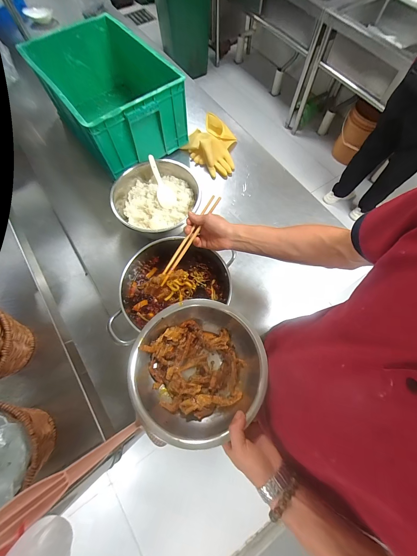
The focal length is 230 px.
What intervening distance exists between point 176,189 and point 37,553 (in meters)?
0.788

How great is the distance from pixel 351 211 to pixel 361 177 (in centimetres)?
25.2

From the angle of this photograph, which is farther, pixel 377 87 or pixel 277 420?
pixel 377 87

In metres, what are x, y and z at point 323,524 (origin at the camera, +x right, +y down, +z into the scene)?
(0.155, 0.332, 0.316)

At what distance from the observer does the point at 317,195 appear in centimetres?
202.0

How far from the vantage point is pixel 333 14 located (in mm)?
1815

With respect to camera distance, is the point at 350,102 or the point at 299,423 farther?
the point at 350,102

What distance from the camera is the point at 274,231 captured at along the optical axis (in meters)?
0.506

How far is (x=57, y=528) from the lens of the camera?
0.165 m

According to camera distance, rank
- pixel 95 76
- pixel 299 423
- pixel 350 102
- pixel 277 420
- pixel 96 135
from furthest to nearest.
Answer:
pixel 350 102 > pixel 95 76 > pixel 96 135 > pixel 277 420 > pixel 299 423

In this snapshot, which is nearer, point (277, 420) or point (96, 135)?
point (277, 420)

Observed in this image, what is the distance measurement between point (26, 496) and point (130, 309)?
19.02 inches

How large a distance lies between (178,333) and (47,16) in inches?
81.92

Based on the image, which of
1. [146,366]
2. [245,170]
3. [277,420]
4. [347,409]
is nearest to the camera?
[347,409]

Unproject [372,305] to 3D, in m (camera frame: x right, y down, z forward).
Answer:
(0.198, 0.033, 0.282)

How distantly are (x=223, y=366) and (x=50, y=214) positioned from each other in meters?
0.849

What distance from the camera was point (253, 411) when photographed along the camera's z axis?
400 mm

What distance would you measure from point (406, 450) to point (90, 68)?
1433 mm

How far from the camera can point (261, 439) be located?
1.350ft

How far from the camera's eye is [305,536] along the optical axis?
1.026 ft

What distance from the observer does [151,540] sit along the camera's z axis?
106.7 cm

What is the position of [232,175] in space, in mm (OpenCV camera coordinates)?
(93, -390, 888)

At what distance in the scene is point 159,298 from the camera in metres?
0.668
